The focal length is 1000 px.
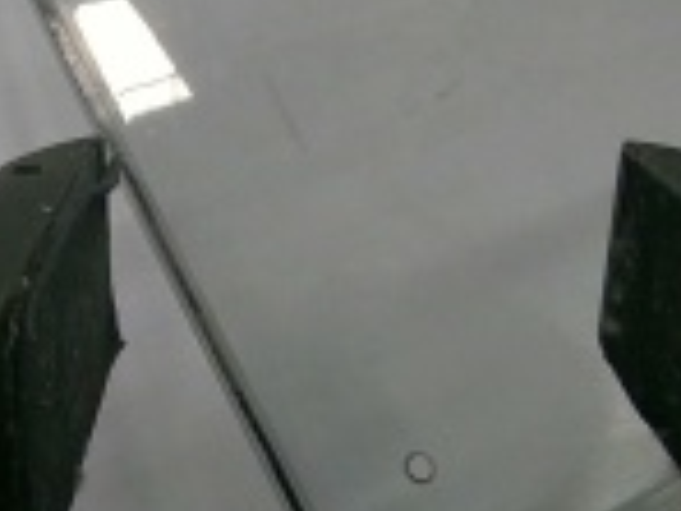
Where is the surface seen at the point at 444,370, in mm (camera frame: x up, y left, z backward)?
(-16, -14, -140)

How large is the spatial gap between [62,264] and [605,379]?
3.64 inches

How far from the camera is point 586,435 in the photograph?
0.473ft

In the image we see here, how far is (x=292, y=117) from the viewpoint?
139 mm

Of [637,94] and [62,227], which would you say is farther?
[637,94]

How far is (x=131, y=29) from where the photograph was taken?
0.132m

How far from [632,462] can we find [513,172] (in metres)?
0.044

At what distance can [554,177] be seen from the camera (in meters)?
0.153

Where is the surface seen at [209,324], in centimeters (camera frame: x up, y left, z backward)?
(-0.9, 1.7, -12.9)

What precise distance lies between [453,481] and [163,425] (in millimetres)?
40

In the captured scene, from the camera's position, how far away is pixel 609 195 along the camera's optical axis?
0.156 m

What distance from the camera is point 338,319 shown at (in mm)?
136

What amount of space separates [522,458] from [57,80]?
81 mm

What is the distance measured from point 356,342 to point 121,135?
4.2 cm

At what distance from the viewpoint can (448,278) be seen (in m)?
0.143

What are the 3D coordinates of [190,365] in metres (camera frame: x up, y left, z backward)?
(-0.014, 0.019, -0.128)

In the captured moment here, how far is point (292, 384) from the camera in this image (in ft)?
0.433

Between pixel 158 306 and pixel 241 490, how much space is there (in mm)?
26

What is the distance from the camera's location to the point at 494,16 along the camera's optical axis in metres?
0.155
